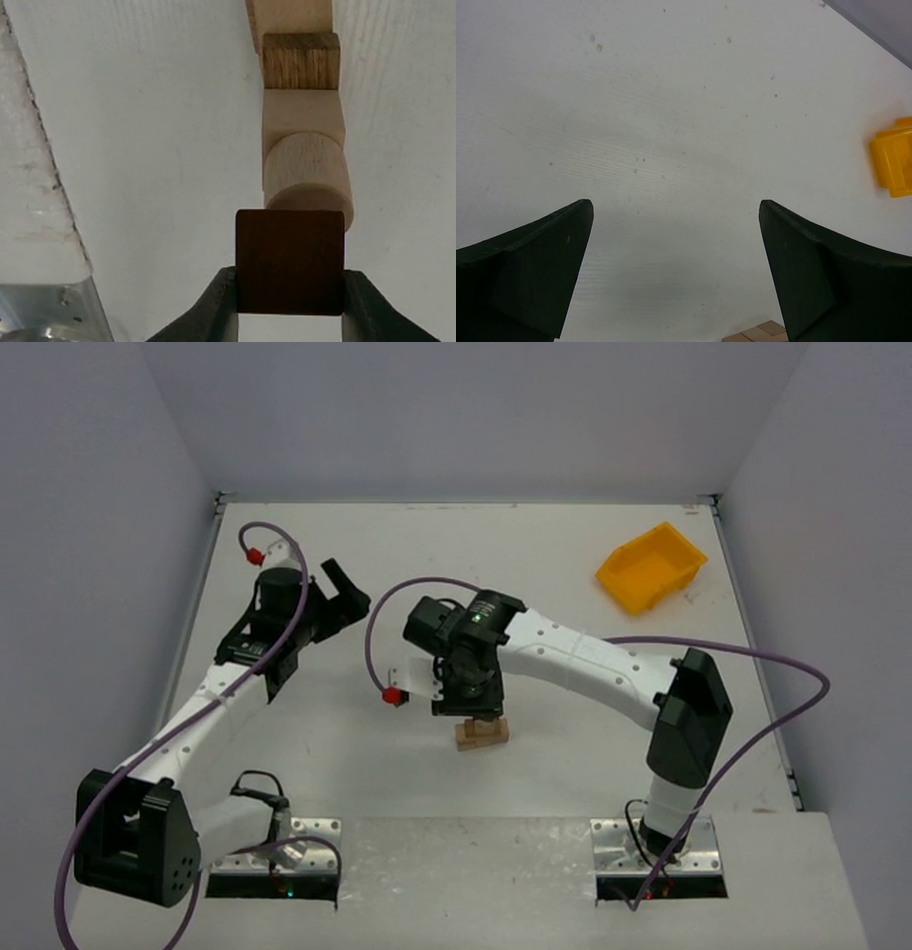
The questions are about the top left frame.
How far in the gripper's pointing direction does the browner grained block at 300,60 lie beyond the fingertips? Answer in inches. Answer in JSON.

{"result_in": 3.2}

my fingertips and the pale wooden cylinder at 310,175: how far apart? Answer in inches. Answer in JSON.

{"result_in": 1.1}

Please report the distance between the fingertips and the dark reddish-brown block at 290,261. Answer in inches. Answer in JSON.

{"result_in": 0.6}

